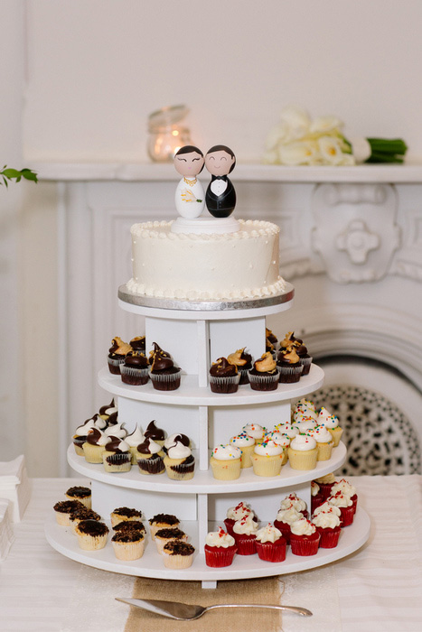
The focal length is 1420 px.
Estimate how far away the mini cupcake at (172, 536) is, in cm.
192.5
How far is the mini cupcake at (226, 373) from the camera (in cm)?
193.0
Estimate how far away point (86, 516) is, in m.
2.000
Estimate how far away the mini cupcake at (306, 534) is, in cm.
193.3
